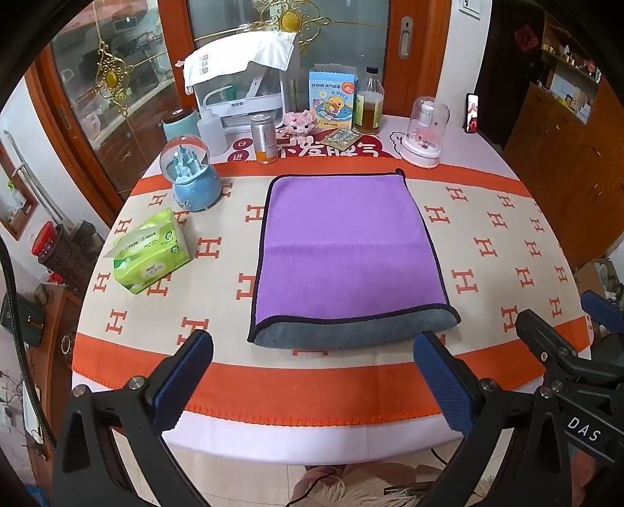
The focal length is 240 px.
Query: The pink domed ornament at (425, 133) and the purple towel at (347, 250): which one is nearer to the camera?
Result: The closer one is the purple towel.
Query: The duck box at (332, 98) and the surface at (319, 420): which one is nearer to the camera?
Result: The closer one is the surface at (319, 420).
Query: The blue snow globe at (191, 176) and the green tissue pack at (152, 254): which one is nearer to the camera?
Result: The closer one is the green tissue pack.
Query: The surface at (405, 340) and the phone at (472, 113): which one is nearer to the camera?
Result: The closer one is the surface at (405, 340).
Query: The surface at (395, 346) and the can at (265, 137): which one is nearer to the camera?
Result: The closer one is the surface at (395, 346).
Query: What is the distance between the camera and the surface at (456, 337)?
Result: Roughly 29.8 centimetres.
